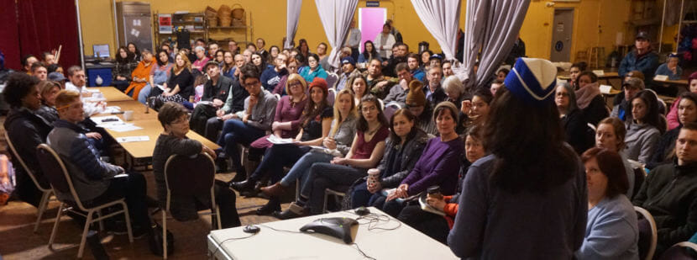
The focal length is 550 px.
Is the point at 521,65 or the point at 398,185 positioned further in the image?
the point at 398,185

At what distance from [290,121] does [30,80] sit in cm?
227

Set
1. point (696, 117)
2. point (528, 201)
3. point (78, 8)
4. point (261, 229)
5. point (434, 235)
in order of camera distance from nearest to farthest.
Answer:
point (528, 201)
point (261, 229)
point (434, 235)
point (696, 117)
point (78, 8)

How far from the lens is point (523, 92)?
1.50 m

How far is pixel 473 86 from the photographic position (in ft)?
18.5

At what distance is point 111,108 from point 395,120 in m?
3.89

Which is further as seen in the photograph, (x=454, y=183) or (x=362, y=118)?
(x=362, y=118)

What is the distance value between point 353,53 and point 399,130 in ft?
28.1

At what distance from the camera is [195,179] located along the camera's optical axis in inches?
143

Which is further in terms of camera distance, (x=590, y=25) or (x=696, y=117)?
(x=590, y=25)

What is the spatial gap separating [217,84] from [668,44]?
14.4 meters

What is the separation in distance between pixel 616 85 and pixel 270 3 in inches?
347

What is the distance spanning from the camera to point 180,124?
3.65m

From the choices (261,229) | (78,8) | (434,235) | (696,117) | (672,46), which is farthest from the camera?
(672,46)

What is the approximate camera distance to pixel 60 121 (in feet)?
11.8

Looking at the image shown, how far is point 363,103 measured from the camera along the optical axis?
4.34 m

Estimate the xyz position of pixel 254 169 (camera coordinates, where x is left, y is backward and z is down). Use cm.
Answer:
(97, -562, 40)

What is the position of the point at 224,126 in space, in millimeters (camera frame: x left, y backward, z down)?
(1372, -6094, -37)

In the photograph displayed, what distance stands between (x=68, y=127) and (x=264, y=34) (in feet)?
38.0

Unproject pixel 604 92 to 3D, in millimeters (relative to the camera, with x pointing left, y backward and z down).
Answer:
(-3569, -7676, -516)

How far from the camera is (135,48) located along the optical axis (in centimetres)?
1226

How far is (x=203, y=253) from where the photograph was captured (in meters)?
3.94

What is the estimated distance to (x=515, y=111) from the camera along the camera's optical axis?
1503 millimetres
